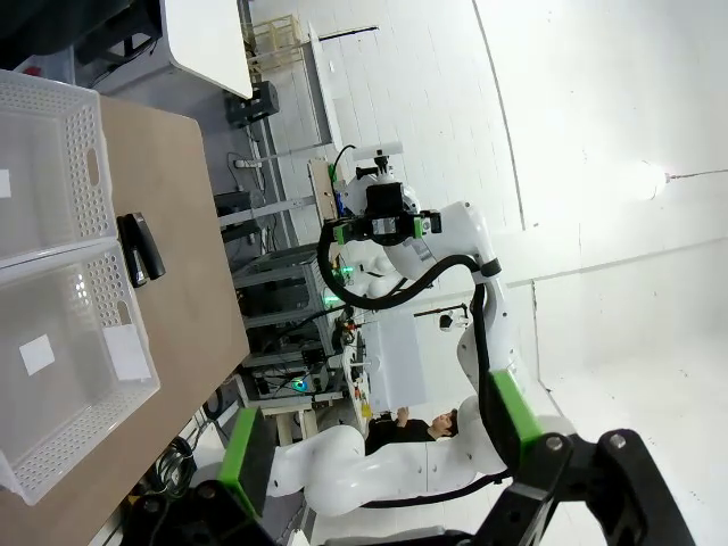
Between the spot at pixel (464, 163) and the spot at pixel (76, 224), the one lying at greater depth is the spot at pixel (464, 163).
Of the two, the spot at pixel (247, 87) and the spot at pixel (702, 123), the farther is the spot at pixel (702, 123).
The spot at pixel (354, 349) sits 274 cm from the camera.
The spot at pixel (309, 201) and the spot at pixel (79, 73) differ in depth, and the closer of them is the spot at pixel (79, 73).
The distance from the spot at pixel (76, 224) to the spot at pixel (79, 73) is 156 cm.
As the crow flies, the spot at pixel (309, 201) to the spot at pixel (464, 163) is 171 cm.
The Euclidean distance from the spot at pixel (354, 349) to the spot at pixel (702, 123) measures 419 cm.
